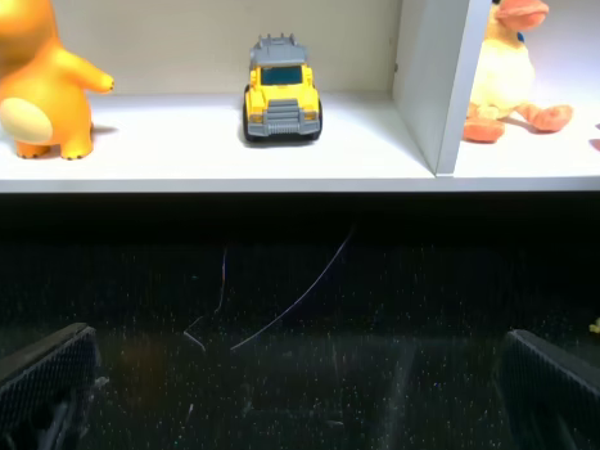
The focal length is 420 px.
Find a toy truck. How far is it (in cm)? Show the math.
Pixel: (283, 104)
Endpoints: (246, 88), (315, 88)
Span in the image = 315 − 246 = 69 px
Real span ≈ 5.4 cm
Distance = focal length × real span / span in the image = 420 × 5.4 / 69 = 32.9 cm
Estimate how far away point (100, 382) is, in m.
0.273
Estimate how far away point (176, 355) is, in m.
0.289
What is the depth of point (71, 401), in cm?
8.9
